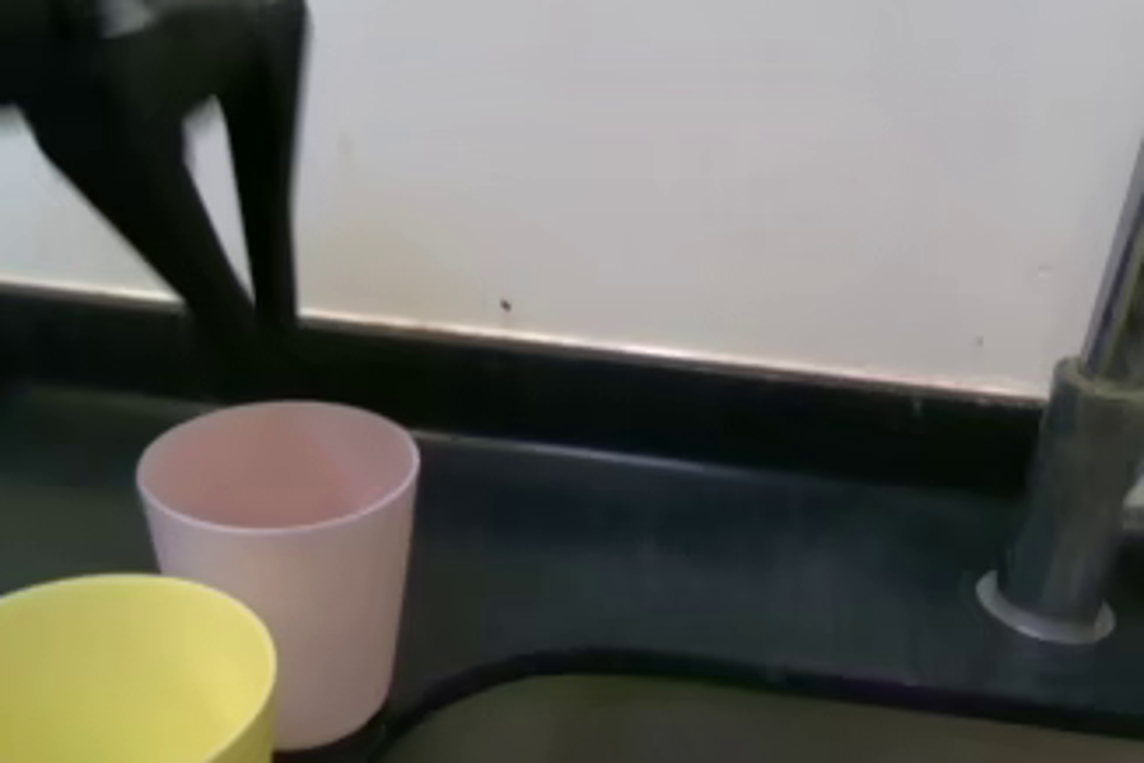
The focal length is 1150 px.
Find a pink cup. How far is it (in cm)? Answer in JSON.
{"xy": [285, 558], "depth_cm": 29.6}
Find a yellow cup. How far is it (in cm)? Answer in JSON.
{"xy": [89, 761], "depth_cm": 27.7}
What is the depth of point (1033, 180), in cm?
44.9
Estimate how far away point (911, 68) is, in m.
0.44
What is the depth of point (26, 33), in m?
0.19
